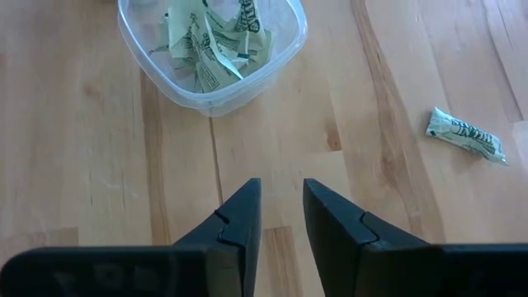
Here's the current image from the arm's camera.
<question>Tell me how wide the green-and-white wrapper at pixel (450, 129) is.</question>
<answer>1.6 centimeters.</answer>
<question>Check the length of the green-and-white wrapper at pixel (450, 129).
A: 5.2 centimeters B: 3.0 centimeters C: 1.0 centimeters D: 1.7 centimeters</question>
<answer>A</answer>
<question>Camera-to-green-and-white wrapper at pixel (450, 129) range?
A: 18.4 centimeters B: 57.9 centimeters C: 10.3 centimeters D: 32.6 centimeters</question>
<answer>A</answer>
